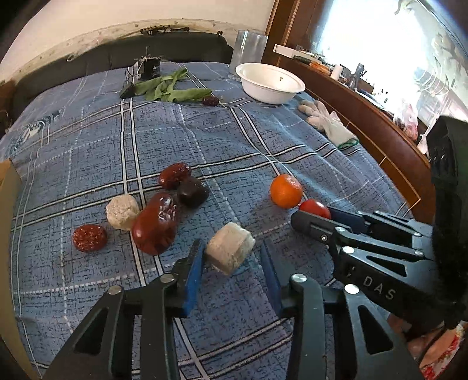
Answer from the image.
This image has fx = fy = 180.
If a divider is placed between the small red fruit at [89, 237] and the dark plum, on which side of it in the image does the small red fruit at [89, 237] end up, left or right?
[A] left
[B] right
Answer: A
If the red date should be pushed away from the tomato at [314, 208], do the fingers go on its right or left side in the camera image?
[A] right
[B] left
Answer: A
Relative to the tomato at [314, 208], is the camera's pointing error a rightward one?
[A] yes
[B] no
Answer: B
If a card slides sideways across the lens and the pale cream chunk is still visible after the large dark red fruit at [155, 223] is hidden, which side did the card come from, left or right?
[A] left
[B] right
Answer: A
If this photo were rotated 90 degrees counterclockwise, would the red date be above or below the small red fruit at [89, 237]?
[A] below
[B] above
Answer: B
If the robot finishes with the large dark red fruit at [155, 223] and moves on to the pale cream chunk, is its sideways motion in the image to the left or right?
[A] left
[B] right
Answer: B
